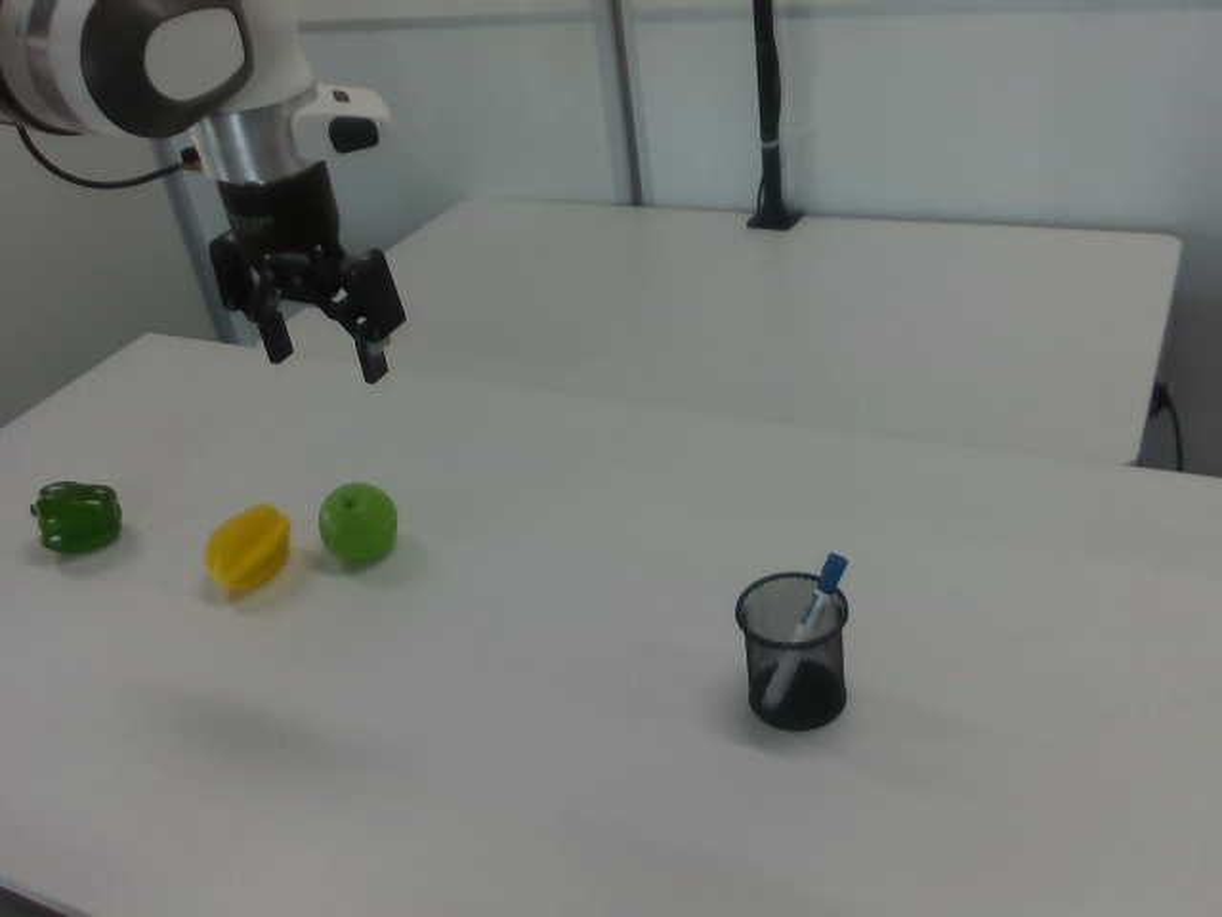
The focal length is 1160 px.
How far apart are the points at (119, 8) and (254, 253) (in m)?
0.20
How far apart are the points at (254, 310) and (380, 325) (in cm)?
12.0
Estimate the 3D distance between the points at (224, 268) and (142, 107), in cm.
22.3
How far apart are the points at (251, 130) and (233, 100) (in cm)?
2.2
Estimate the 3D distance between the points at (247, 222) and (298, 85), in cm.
10.0
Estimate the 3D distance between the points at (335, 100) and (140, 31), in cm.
16.2
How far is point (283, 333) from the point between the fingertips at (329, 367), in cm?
4.8
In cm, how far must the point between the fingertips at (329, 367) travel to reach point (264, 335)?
5.5
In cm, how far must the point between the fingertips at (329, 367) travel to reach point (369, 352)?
5.8
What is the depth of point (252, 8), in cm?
70.8
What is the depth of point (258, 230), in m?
0.79
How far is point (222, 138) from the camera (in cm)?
74.6
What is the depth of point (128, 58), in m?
0.64
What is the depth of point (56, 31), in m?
0.63
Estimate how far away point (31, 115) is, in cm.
68.4
